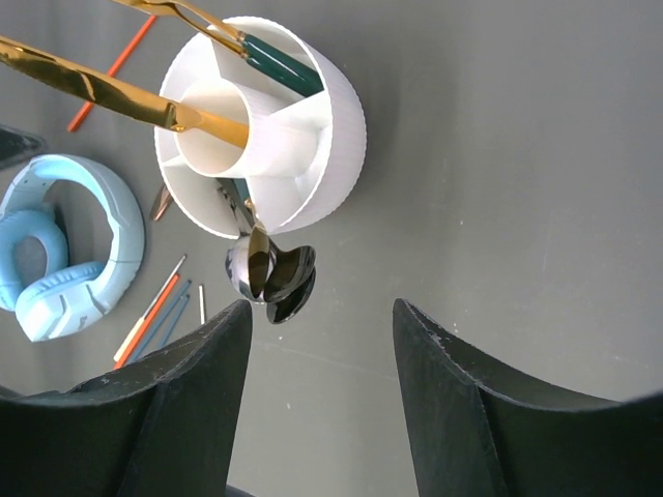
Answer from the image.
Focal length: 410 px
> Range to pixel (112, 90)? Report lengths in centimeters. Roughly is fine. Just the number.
23
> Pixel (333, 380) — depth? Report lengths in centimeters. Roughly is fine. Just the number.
39
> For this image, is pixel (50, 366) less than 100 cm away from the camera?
yes
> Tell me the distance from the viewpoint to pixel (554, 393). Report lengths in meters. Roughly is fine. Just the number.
0.07
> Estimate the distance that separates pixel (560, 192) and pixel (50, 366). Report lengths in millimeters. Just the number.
666
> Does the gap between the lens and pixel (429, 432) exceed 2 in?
yes
